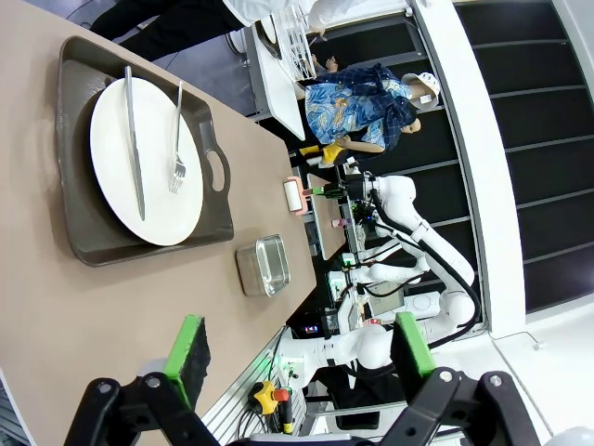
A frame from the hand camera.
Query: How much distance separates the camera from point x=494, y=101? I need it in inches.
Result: 157.5 in.
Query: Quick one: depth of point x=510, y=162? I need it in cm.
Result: 405.0 cm.
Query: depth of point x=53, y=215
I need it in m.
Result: 0.292 m.
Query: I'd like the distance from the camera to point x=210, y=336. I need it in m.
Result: 0.535 m.
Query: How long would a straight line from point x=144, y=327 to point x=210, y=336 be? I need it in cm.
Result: 15.9 cm.
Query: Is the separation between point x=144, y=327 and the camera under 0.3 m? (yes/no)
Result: No.
